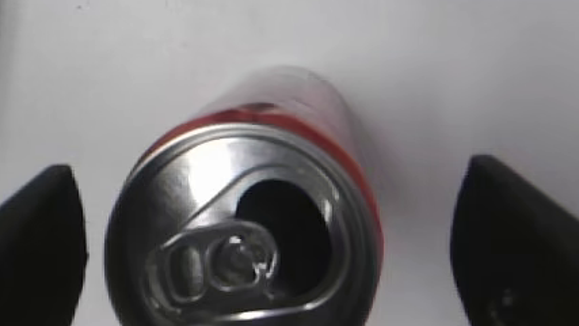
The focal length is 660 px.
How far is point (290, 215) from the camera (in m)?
0.125
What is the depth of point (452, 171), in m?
0.260
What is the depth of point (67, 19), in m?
0.267
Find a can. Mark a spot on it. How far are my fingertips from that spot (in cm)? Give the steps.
Where the fingertips would meet: pixel (270, 217), depth ≈ 12.1 cm
Can: pixel (244, 237), depth ≈ 12.5 cm
Forward = object depth - fingertip depth = 12.5 - 12.1 = 0.4 cm
Right of the fingertips ≈ -0.5 cm
Down from the fingertips ≈ 0.5 cm
Distance = sqrt(forward^2 + right^2 + down^2) = sqrt(0.4^2 + (-0.5)^2 + 0.5^2) = 0.8 cm
